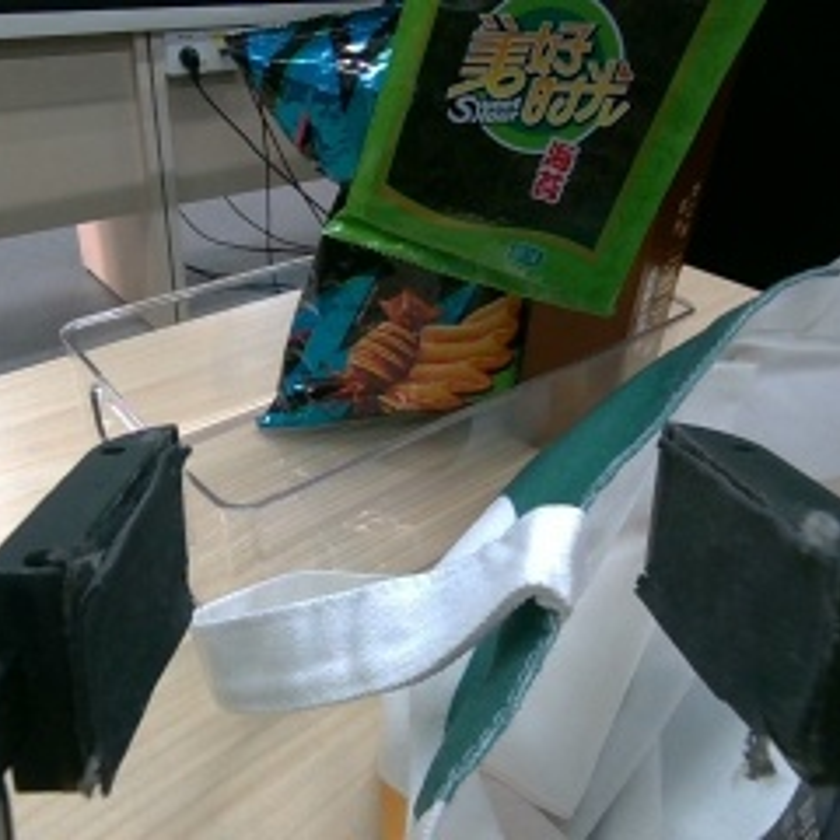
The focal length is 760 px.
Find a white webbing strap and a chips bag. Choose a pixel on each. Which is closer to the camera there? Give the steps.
White webbing strap: pixel (327, 638), depth ≈ 17.3 cm
Chips bag: pixel (547, 96), depth ≈ 26.5 cm
Depths: 17.3 < 26.5
Closer to the camera: white webbing strap
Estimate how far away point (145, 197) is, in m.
1.569
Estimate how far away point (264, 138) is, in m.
1.626
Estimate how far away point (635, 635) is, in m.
0.266
